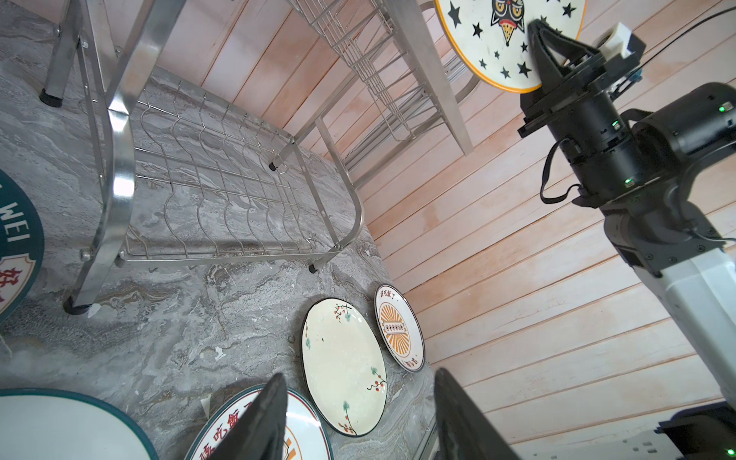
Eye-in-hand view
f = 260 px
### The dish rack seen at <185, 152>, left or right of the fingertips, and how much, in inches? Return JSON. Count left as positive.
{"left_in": 10.4}

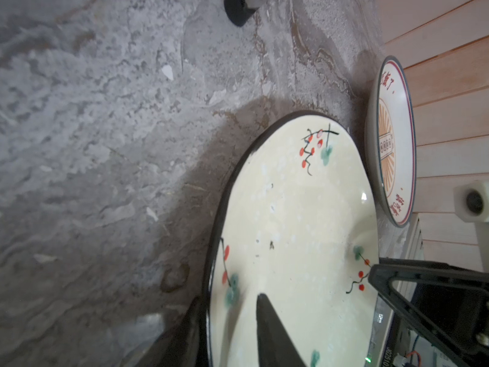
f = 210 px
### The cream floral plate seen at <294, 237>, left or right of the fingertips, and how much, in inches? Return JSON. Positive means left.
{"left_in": -1.6}

